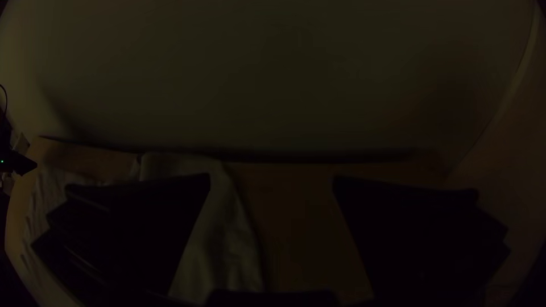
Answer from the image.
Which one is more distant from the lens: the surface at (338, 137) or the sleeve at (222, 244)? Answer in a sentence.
Comparing the sleeve at (222, 244) and the surface at (338, 137), the more distant object is the surface at (338, 137).
